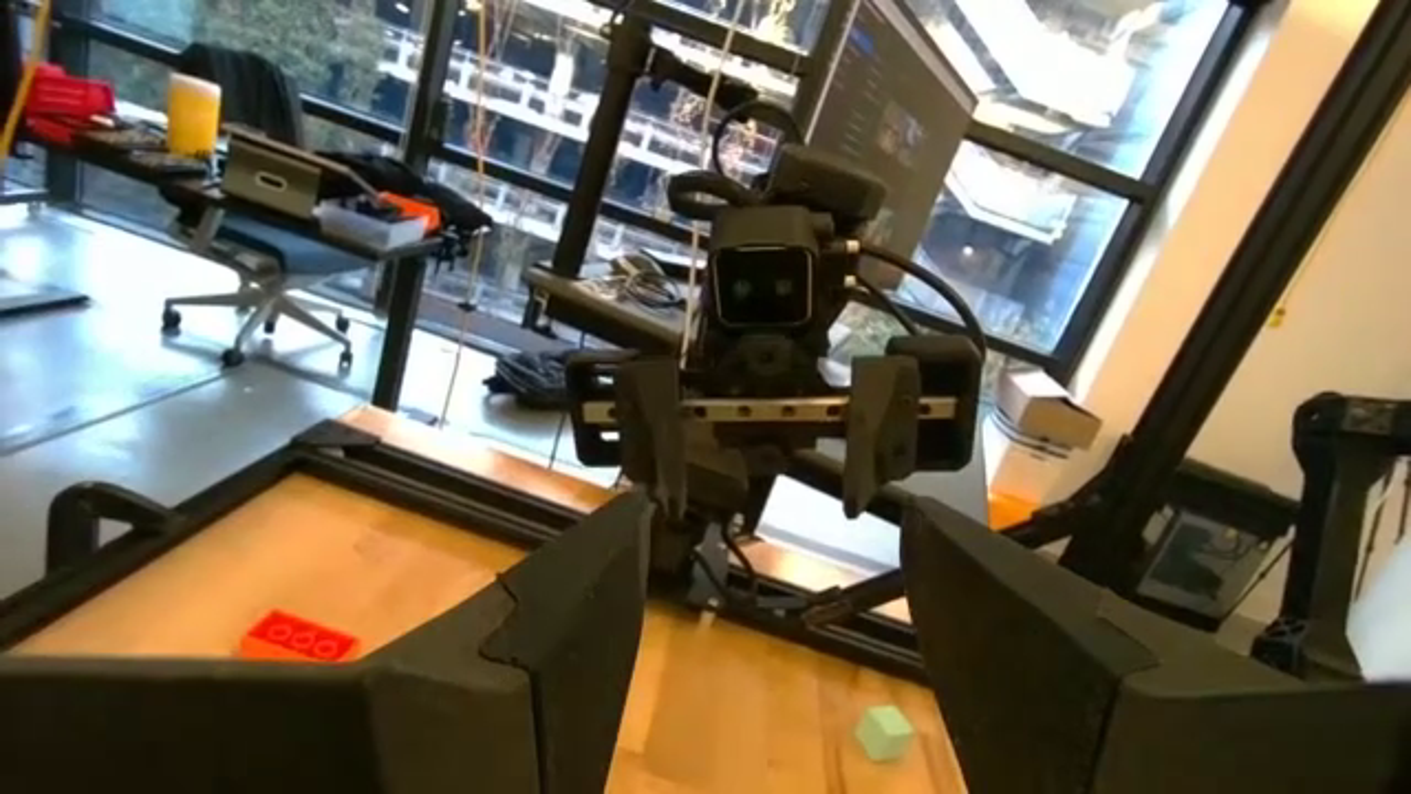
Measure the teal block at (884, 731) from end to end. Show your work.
Real size ≈ 4.5 cm
Edge pixels: (866, 751), (903, 713)
Apparent size = √((903 - 866)² + (751 - 713)²) = 53 px
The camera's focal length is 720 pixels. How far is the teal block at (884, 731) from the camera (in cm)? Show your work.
Distance from the camera = focal length × real size / apparent size = 720 × 4.5 / 53 = 61.1 cm
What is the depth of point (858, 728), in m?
0.62
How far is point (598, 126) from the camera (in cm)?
114.3
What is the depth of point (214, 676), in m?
0.04
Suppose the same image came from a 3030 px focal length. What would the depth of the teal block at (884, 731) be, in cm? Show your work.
Distance from the camera = focal length × real size / apparent size = 3030 × 4.5 / 53 = 257.3 cm
